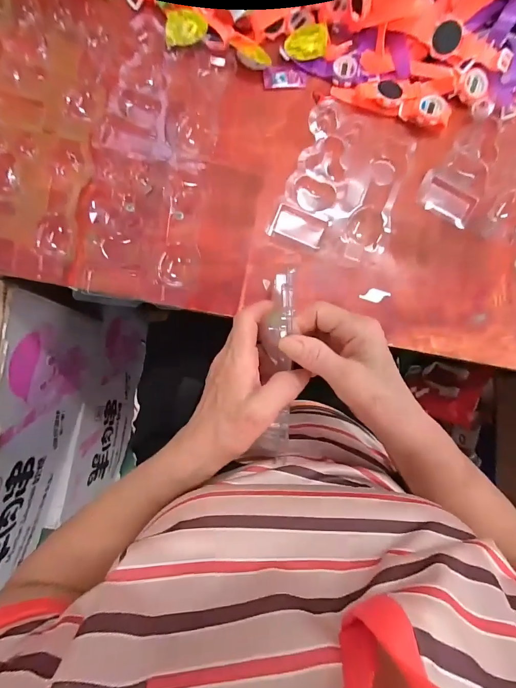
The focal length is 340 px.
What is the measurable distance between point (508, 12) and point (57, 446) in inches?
36.74

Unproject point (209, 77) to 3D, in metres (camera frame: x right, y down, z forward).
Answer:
(-0.059, -0.326, 0.415)

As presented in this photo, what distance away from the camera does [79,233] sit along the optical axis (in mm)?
377

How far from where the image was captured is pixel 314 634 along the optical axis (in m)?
0.155

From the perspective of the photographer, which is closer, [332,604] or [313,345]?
[332,604]

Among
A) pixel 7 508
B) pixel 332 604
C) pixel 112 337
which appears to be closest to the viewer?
pixel 332 604

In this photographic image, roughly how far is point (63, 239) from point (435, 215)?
0.442 meters

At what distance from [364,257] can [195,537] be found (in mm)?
330

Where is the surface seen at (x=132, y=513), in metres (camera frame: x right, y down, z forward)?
(-0.098, 0.133, 0.265)

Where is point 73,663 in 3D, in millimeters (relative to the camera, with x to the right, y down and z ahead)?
(-79, 137, 145)

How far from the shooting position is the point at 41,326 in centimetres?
53.0

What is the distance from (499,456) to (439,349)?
56.0 centimetres

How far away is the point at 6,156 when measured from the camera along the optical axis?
38.9 centimetres

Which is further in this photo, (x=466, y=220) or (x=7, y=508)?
(x=7, y=508)

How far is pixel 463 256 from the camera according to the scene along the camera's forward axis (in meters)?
0.410

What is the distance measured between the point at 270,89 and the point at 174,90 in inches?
4.63

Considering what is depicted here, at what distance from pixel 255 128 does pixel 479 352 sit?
1.247ft

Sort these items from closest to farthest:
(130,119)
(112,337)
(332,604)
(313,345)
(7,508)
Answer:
(332,604) → (313,345) → (130,119) → (7,508) → (112,337)

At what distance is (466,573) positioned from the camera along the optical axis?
18.3cm

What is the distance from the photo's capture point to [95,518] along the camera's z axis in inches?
10.85

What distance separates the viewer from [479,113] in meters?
0.412

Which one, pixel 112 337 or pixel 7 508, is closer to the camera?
pixel 7 508

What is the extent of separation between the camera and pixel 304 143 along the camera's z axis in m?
0.414
